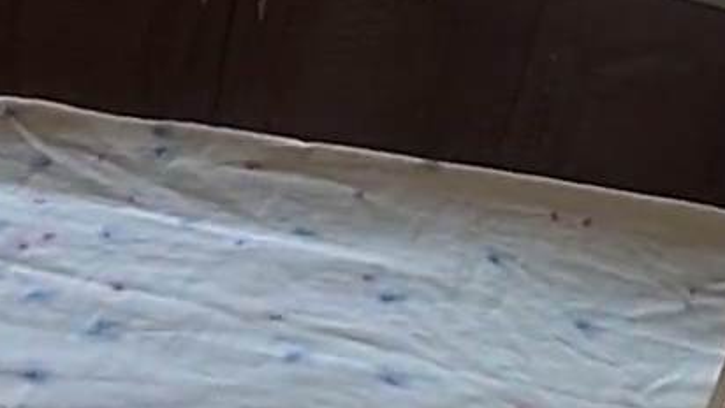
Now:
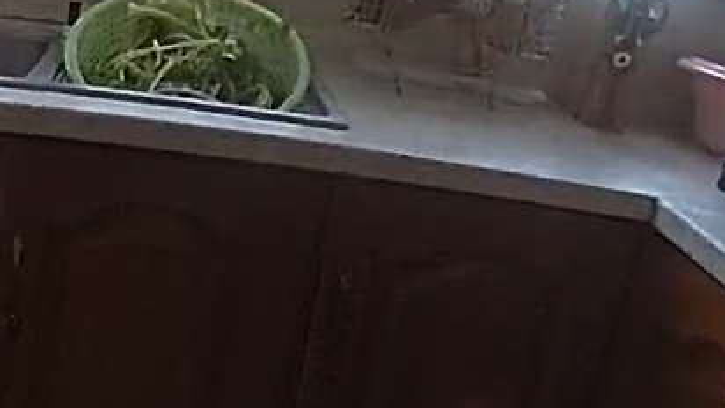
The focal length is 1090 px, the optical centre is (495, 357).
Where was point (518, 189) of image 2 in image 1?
out of view
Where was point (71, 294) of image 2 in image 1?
[307, 51]
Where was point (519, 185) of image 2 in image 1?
out of view
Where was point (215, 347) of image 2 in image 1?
[431, 109]
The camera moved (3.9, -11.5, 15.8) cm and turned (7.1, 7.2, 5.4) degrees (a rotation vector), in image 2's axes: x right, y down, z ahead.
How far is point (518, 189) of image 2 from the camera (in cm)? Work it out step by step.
Same point in image 1: out of view, so can't triangulate
Estimated depth ~ 116.9 cm
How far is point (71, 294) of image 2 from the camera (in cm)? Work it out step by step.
Same point in image 1: (307, 51)
Lens distortion: too large to triangulate
Estimated depth ~ 108.7 cm
